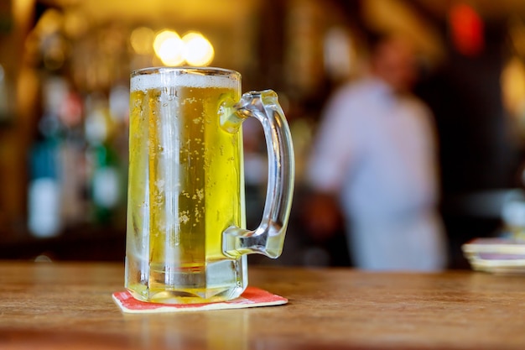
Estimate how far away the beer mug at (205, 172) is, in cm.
70.6
